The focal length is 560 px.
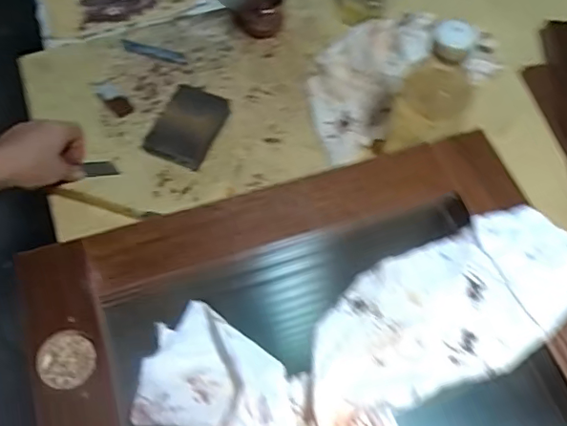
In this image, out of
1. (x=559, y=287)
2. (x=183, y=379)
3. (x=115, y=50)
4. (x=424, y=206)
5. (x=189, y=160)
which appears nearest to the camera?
(x=183, y=379)

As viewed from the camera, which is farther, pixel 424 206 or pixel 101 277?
pixel 424 206

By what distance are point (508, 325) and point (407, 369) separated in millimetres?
72

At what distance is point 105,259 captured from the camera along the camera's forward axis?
1.218ft

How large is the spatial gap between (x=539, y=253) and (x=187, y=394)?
0.24 metres

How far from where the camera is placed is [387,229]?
0.42 metres

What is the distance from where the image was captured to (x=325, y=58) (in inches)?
28.34

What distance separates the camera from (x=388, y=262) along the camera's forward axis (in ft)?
1.23

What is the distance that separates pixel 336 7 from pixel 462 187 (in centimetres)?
45.3

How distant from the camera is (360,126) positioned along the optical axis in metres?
0.72

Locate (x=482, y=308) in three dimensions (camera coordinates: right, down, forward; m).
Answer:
(0.127, 0.061, 0.361)

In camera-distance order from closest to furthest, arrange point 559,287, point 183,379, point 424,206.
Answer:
point 183,379 < point 559,287 < point 424,206

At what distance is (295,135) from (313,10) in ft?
0.71

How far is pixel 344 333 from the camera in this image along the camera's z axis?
34.1 centimetres

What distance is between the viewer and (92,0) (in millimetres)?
831

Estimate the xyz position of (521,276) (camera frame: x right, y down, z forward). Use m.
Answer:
(0.153, 0.041, 0.361)

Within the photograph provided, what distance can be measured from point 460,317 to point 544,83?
47.1 cm

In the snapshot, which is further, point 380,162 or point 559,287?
point 380,162

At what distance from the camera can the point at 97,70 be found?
2.516 ft

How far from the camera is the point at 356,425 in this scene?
1.019ft

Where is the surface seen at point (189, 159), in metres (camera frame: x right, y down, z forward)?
(-0.111, -0.064, 0.668)

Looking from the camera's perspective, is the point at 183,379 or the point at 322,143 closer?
the point at 183,379

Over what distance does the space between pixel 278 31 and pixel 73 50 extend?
283mm
